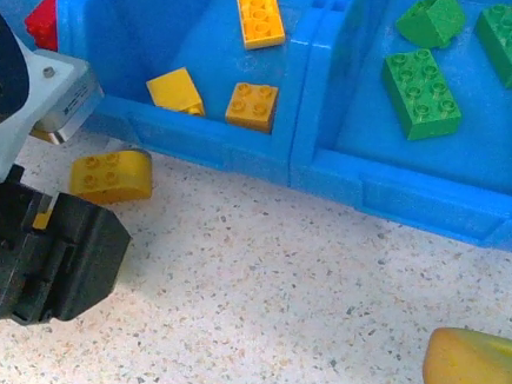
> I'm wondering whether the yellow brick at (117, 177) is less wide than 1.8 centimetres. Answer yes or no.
No
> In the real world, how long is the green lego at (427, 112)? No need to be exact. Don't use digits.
Six centimetres
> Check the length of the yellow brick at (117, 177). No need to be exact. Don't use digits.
Six centimetres
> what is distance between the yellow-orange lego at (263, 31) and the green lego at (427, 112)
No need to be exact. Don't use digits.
Fourteen centimetres
